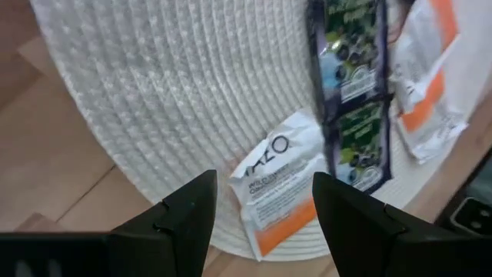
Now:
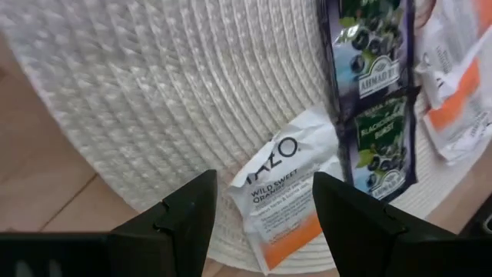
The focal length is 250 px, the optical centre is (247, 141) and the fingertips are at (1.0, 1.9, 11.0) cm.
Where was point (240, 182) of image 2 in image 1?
[240, 173]
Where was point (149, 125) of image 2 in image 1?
[161, 123]
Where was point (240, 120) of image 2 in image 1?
[239, 120]
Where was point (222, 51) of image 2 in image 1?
[225, 60]
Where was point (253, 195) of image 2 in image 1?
[249, 187]
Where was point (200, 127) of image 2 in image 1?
[205, 125]
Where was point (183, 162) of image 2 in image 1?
[189, 156]
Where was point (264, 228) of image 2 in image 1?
[259, 216]
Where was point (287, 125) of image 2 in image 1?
[280, 124]
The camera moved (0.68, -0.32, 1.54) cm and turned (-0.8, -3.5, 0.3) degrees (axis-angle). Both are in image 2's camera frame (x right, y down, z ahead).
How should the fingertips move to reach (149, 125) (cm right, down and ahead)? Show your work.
Match in image 1: (161, 123)
Lens distortion: small
Corrected for the turn = (161, 123) rotated by (0.8, 3.5, -0.3) degrees = (178, 120)
Disparity in x = 178 - 149 = 29 px
Pixels from centre = 178 - 247 = -69 px
Depth = (focal length * move right - pixels from centre * move ahead) / disparity = (250 * 0.68 - (-69) * 1.54) / 29 = (170 - (-106.26)) / 29 = 276.26 / 29 = 9.5 cm
Right of the camera = (x - centre x) * depth / focal length = (149 - 247) * 9.5 / 250 = -3.7 cm
Down from the camera = (y - centre y) * depth / focal length = (125 - 141) * 9.5 / 250 = -0.6 cm
From the fingertips = (right, down, depth) - fingertips = (-3.7, -0.6, 9.5) - (1.0, 1.9, 11.0) = (-4.7, -2.5, -1.5) cm
Between the fingers? no
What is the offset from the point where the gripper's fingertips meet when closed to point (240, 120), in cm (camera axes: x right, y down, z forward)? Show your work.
Match in image 1: (239, 120)
Lens distortion: small
Corrected for the turn = (239, 120) rotated by (0.8, 3.5, -0.3) degrees = (254, 116)
Disparity in x = 254 - 240 = 14 px
Pixels from centre = 254 - 247 = 7 px
Depth = (focal length * move right - pixels from centre * move ahead) / disparity = (250 * 0.68 - 7 * 1.54) / 14 = (170 - 10.78) / 14 = 159.22 / 14 = 11.4 cm
Right of the camera = (x - centre x) * depth / focal length = (240 - 247) * 11.4 / 250 = -0.3 cm
Down from the camera = (y - centre y) * depth / focal length = (120 - 141) * 11.4 / 250 = -1.0 cm
From the fingertips = (right, down, depth) - fingertips = (-0.3, -1.0, 11.4) - (1.0, 1.9, 11.0) = (-1.3, -2.9, 0.4) cm
Between the fingers? no
